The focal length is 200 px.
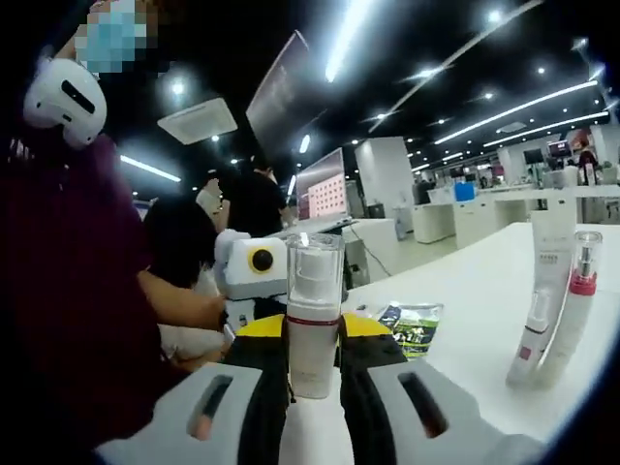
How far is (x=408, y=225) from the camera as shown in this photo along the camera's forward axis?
4.038 m

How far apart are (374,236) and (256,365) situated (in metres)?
2.094

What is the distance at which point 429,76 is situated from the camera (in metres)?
2.105

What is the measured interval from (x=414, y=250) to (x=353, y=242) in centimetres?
158.5

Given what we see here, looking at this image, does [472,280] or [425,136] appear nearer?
[472,280]

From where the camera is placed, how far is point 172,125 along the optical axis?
6.607 ft

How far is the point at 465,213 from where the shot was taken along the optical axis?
2.214 metres

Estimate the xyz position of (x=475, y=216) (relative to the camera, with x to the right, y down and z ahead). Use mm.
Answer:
(2105, -154, 2065)

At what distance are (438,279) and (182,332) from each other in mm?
695

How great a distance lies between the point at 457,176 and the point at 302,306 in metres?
5.449

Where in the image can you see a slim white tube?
(531, 342)

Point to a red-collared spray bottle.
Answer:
[578, 295]

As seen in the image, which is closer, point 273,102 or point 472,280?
point 472,280

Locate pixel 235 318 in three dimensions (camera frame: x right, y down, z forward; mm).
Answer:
(-73, 84, 169)

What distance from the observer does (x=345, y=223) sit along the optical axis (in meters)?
0.641

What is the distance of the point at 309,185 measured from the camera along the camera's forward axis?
85.2 cm

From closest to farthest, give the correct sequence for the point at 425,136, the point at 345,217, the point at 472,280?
the point at 472,280 < the point at 345,217 < the point at 425,136

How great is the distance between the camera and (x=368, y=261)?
2025mm

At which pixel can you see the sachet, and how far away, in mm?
(411, 325), 302 mm

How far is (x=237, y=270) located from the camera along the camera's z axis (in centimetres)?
19.1
